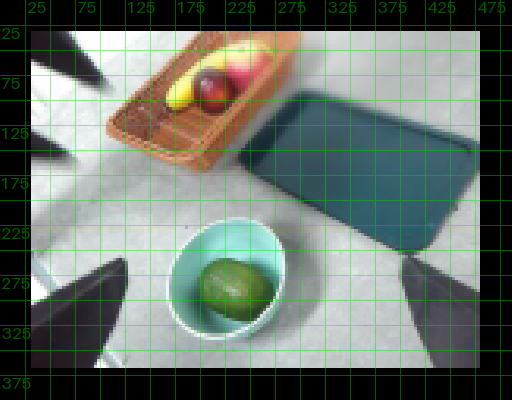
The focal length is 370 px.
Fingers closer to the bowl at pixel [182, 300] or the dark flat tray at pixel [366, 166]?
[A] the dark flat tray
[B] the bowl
B

